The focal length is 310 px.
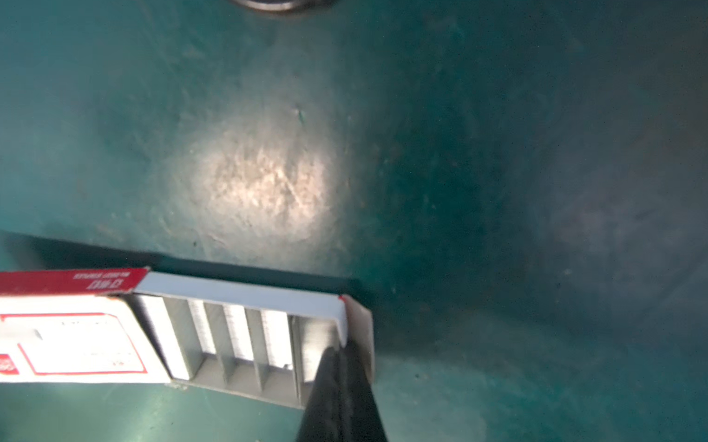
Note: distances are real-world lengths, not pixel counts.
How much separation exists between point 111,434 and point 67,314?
119 mm

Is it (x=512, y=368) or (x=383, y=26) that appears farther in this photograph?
(x=512, y=368)

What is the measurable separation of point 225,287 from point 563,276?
0.285 ft

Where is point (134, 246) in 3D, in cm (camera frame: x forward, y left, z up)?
(9.6, 6.9, -0.7)

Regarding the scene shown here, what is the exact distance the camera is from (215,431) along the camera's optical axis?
0.14 meters

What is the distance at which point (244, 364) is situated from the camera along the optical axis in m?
0.11

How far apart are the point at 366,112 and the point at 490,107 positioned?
24mm

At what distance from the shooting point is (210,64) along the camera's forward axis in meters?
0.06

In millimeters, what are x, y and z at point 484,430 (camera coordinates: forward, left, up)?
(111, -41, -61)

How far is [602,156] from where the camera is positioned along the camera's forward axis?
0.203ft

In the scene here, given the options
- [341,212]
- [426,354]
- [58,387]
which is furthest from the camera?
[58,387]

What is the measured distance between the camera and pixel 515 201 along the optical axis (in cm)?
6.9

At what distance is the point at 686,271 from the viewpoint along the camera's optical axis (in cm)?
7.2

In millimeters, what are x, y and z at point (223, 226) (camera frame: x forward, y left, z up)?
(86, 37, -1)

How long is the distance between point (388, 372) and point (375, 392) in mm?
11

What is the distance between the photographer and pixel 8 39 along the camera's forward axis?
0.07 metres

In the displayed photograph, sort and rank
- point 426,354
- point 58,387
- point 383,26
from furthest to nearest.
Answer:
point 58,387
point 426,354
point 383,26

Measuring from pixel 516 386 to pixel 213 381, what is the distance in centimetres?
9.3

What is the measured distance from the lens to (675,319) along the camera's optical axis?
0.258ft

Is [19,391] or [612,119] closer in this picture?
[612,119]

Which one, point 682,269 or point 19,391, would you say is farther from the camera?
point 19,391

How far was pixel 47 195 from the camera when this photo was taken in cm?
9.1
